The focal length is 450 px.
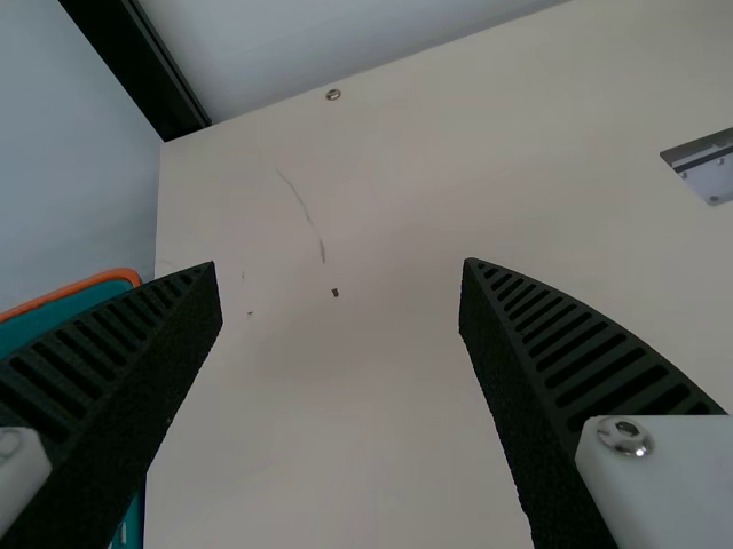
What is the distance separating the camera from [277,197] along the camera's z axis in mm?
350

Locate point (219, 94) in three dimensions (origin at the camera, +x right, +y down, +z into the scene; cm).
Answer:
(-14.9, -17.5, 45.0)

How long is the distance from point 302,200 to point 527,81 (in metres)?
0.21

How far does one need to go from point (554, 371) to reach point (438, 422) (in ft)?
0.52

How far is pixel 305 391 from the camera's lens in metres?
0.26

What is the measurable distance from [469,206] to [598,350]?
225mm

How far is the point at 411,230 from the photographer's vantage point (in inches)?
11.95

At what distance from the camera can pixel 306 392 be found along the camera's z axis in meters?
0.26

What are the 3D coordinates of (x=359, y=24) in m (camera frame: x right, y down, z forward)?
(-0.007, -0.236, 0.430)

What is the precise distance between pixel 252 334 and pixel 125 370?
0.660 feet

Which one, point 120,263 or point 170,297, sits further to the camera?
point 120,263

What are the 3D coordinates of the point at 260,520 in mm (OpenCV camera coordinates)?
(-54, 129, 224)

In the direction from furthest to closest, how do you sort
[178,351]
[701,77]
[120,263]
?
[120,263] → [701,77] → [178,351]

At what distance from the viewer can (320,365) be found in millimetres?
264

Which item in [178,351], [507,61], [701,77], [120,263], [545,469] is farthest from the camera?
[120,263]

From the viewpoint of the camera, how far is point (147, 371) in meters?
0.09

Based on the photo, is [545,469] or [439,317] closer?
[545,469]

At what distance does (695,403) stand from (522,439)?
0.101ft

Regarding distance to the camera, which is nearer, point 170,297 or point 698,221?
point 170,297

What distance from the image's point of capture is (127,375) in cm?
8.6

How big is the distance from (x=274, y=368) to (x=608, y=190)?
0.792 feet

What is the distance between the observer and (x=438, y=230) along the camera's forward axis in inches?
11.78

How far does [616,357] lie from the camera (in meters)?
0.09
